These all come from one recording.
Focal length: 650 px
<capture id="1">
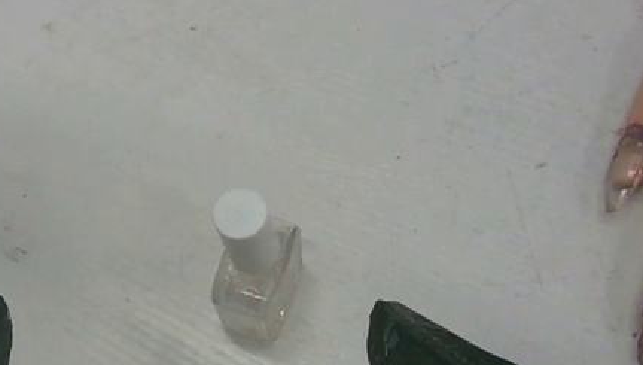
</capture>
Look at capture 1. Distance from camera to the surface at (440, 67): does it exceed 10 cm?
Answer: yes
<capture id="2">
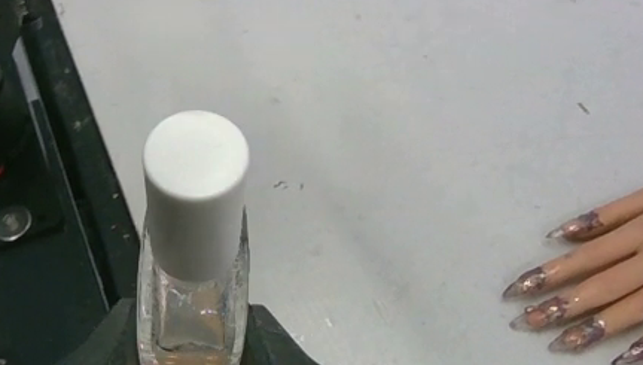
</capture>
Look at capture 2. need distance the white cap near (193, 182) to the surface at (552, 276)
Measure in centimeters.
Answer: The straight-line distance between the white cap near (193, 182) and the surface at (552, 276) is 37.7 cm.
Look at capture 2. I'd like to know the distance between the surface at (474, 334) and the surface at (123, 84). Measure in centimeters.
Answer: The segment joining the surface at (474, 334) and the surface at (123, 84) has a length of 33.3 cm.
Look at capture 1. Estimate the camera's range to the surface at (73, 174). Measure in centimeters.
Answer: The distance from the camera to the surface at (73, 174) is 26.0 cm.
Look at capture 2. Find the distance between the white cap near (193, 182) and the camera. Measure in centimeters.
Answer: Along the camera's viewing axis, the white cap near (193, 182) is 8.8 cm out.
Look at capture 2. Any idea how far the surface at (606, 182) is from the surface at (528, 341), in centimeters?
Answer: Measured point to point, the surface at (606, 182) and the surface at (528, 341) are 14.2 cm apart.
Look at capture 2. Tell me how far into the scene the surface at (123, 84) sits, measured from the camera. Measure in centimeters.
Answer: The photo places the surface at (123, 84) at a depth of 52.8 cm.
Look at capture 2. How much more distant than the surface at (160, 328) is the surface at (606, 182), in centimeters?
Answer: Compared with the surface at (160, 328), the surface at (606, 182) is farther from the lens by 37.8 cm.
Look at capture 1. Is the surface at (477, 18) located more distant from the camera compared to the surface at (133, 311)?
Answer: yes
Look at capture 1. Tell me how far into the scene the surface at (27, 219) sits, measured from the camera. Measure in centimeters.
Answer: The photo places the surface at (27, 219) at a depth of 24.9 cm.
